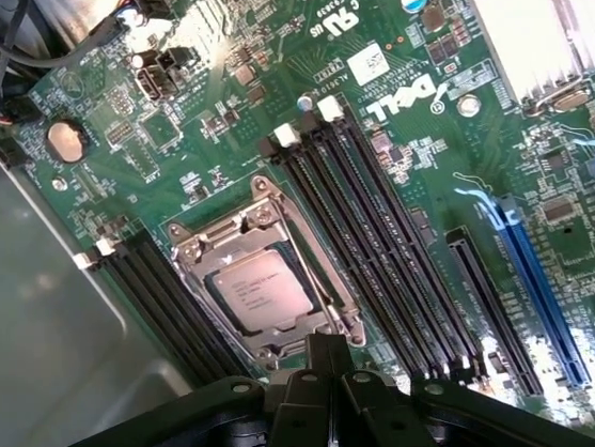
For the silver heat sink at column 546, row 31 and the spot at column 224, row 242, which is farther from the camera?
the spot at column 224, row 242
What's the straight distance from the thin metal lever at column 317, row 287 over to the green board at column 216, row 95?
around 100 mm
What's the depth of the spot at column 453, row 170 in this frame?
around 172 mm
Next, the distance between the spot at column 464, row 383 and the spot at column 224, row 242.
around 132 mm
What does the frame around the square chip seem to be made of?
It seems to be made of metal.
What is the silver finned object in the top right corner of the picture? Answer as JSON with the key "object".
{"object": "heat sink"}
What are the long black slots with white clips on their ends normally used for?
They are used to hold memory modules and connect them to the board.
